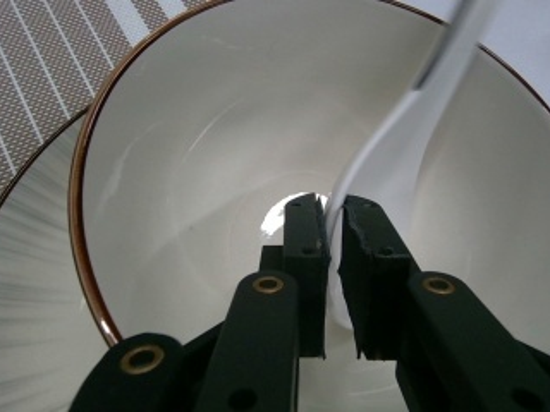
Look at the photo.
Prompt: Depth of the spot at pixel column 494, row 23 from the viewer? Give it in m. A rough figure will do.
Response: 0.22 meters.

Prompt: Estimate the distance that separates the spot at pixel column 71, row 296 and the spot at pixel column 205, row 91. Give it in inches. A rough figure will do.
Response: 3 inches.

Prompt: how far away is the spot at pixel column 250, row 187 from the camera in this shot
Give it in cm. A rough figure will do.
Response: 15 centimeters.

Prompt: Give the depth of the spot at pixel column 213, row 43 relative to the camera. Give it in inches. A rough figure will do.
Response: 4 inches.

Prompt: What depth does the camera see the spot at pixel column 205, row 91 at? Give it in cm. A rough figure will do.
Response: 11 centimeters.

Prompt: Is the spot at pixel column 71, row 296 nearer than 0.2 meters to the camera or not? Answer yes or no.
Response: Yes.

